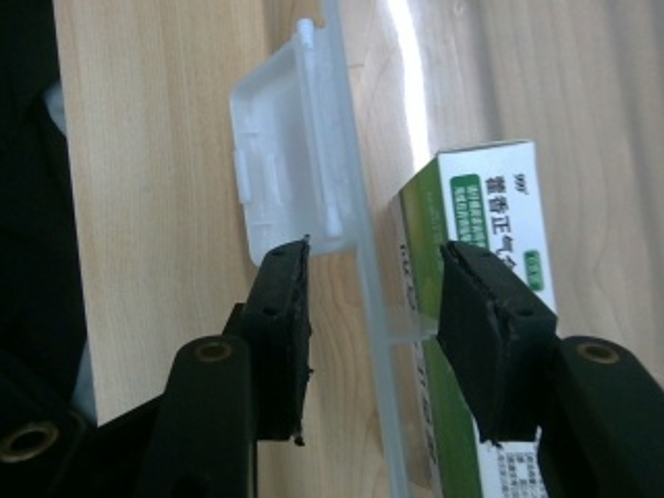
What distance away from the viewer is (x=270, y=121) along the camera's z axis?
0.539 feet

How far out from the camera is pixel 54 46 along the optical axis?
283 mm

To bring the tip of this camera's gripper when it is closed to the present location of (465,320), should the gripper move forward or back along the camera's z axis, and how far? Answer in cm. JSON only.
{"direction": "back", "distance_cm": 2.7}

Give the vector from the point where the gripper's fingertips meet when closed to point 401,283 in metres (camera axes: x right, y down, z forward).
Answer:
(0.023, 0.010, 0.103)

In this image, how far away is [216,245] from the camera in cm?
22.2

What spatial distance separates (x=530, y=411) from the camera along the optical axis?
0.074 m

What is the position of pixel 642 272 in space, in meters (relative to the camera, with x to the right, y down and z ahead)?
(0.154, 0.012, 0.220)

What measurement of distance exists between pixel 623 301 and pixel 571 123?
0.092m

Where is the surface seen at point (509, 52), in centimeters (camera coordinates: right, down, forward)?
(8.9, -9.9, 22.5)

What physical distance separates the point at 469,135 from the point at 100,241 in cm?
18.9

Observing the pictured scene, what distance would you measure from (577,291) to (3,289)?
0.330 meters

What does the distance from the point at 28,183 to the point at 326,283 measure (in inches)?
8.10

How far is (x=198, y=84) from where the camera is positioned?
0.225 meters

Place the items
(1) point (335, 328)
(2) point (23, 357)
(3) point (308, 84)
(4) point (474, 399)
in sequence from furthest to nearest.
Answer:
1. (2) point (23, 357)
2. (1) point (335, 328)
3. (3) point (308, 84)
4. (4) point (474, 399)

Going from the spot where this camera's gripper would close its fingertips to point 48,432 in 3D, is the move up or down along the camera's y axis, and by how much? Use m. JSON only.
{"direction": "down", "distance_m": 0.017}

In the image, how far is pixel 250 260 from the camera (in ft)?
0.727

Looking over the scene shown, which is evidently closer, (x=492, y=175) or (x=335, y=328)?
(x=492, y=175)

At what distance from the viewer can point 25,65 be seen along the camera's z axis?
0.924 feet

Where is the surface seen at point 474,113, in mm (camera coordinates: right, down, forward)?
(71, -68, 224)

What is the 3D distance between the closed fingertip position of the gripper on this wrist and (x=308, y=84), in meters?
0.057

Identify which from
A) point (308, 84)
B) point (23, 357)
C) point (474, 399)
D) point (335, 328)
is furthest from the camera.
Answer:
point (23, 357)

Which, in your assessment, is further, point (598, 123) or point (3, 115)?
point (3, 115)

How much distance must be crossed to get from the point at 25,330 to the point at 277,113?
229 mm

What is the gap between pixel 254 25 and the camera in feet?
0.741

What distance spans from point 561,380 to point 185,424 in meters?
0.053

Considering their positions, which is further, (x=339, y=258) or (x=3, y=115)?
(x=3, y=115)

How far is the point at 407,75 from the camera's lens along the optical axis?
0.224 m
